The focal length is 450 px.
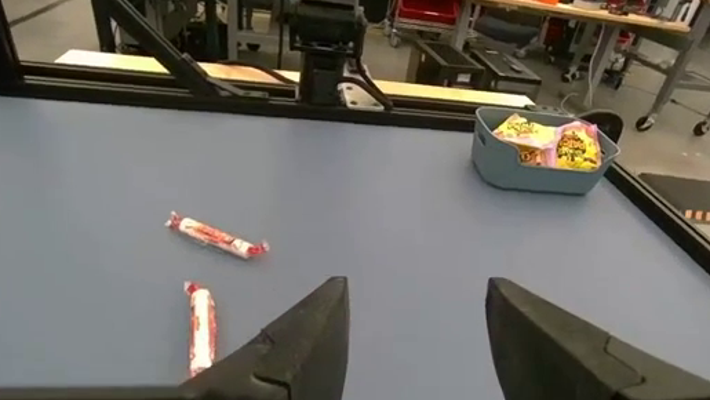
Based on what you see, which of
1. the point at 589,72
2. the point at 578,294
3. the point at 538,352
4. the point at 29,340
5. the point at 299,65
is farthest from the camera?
the point at 589,72

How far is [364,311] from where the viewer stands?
31.6 cm

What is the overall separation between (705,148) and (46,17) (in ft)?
16.162

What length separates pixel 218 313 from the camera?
0.980ft

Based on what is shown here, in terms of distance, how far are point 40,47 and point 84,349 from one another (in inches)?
128.16

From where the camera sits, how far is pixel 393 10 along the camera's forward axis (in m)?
3.716

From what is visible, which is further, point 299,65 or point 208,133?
point 299,65

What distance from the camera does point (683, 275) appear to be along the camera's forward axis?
40.1 cm

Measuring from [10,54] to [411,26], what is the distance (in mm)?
3474

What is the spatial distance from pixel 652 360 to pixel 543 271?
0.340m

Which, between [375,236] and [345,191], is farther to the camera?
[345,191]

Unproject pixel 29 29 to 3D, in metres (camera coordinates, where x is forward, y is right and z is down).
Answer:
(3.091, -2.150, -1.124)

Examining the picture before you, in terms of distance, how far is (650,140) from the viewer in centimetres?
318.5

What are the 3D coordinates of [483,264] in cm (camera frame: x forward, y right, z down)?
(37.8, 11.1, 5.5)

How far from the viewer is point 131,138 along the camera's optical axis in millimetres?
478

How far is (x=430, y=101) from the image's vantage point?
0.651 meters

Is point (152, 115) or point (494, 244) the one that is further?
point (152, 115)

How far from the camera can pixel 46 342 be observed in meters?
0.265

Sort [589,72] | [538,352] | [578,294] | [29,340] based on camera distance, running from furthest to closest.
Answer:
[589,72], [578,294], [29,340], [538,352]

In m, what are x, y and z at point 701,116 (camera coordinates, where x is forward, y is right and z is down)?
(3.596, 2.910, -0.704)

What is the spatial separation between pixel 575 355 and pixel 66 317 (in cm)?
30.7

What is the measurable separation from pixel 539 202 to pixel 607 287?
13.3cm

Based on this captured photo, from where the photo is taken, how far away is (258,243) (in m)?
0.364
